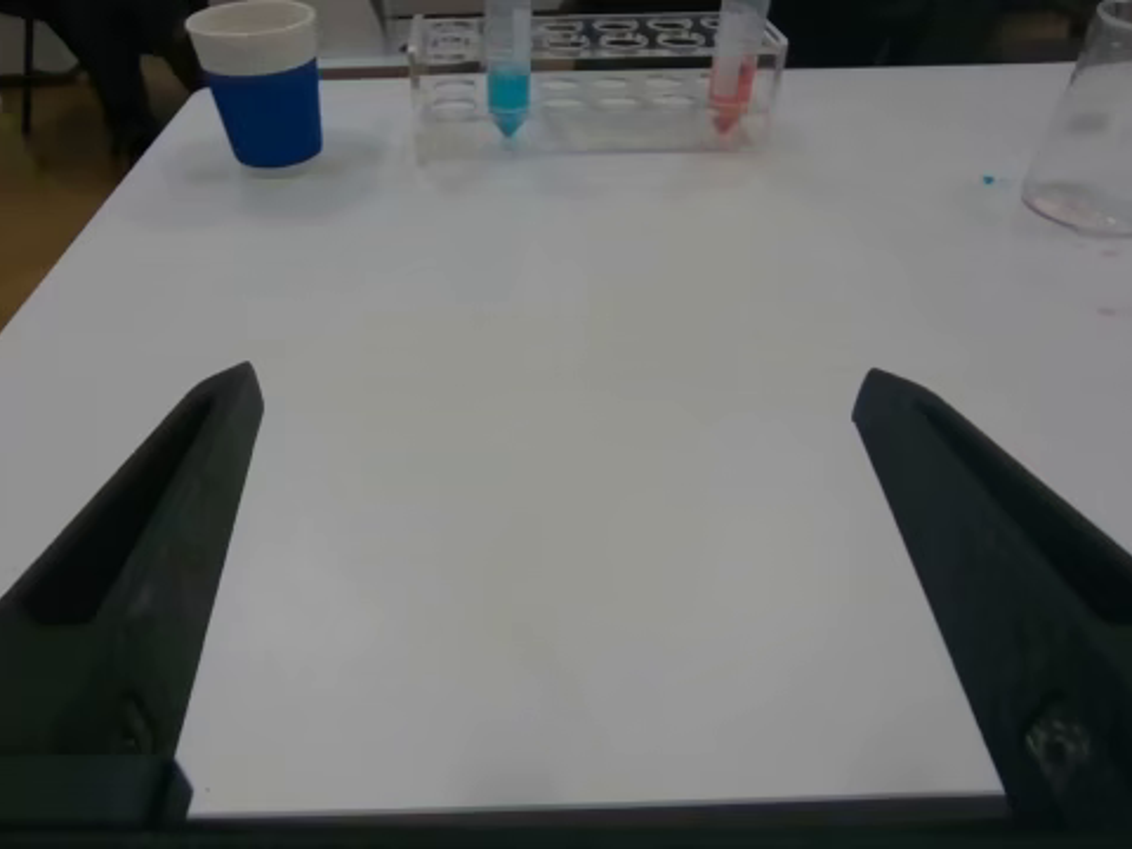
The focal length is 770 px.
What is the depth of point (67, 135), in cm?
240.6
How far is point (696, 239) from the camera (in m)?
0.43
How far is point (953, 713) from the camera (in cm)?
23.0
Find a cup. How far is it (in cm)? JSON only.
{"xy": [258, 116], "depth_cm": 46.7}
